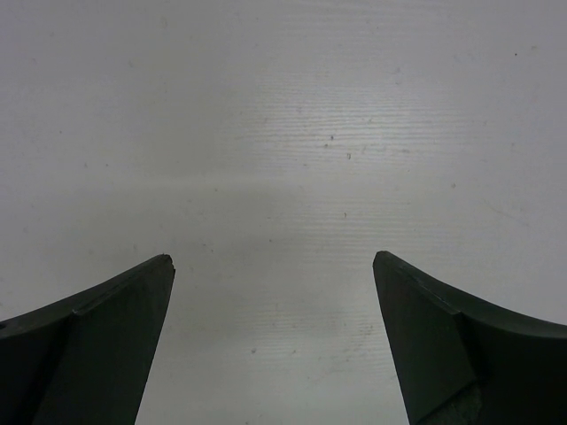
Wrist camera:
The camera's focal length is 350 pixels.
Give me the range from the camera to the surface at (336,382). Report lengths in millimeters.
284 mm
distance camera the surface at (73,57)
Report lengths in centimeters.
24.5 cm
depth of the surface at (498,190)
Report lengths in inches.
10.6 in
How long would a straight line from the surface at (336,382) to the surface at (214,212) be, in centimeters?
17.0 cm
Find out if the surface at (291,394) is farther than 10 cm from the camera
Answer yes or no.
Yes
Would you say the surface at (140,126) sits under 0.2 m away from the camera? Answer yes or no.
No
